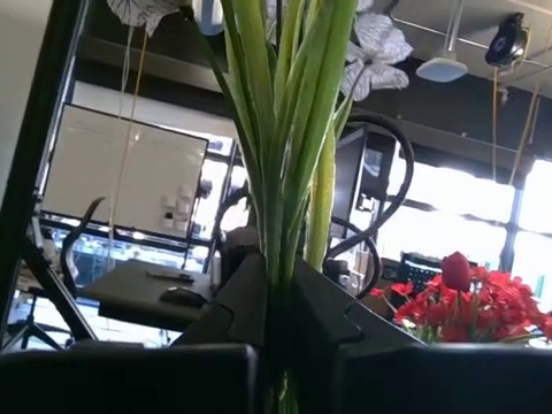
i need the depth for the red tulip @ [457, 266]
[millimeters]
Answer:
Approx. 466 mm.
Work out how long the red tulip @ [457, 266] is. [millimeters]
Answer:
Approx. 49 mm.
